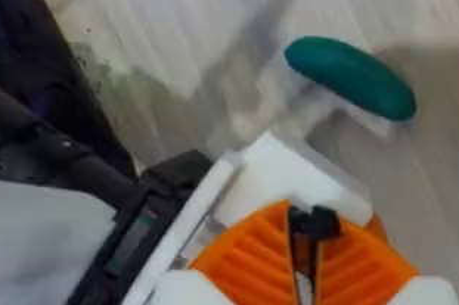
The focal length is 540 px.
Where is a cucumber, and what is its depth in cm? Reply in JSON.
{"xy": [323, 58], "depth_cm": 33.6}
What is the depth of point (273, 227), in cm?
18.4
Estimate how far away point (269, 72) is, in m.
0.372
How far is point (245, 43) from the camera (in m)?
0.370
